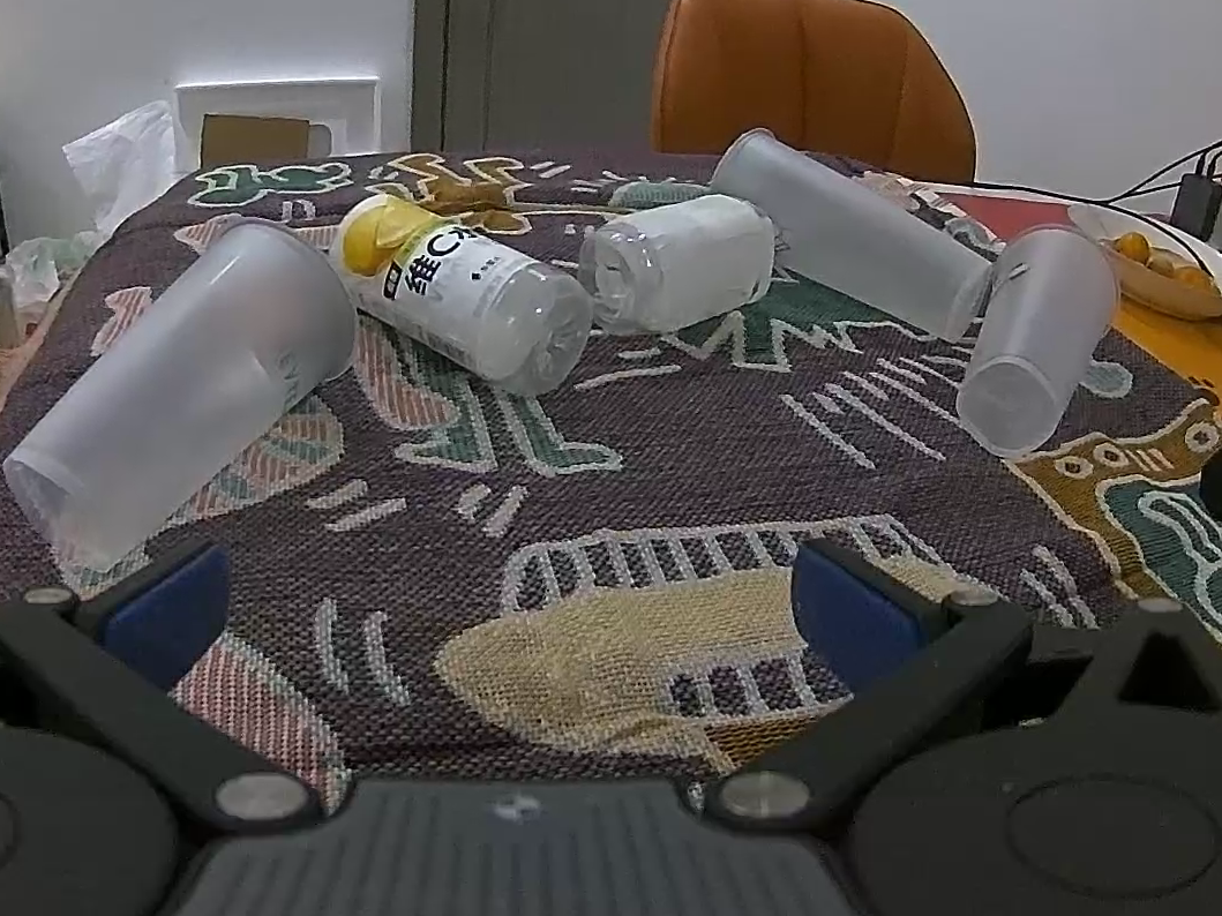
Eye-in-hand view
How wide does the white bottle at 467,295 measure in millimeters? 57
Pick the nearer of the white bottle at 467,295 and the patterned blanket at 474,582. patterned blanket
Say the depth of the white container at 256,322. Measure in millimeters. 333
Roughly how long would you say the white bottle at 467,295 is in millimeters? 134
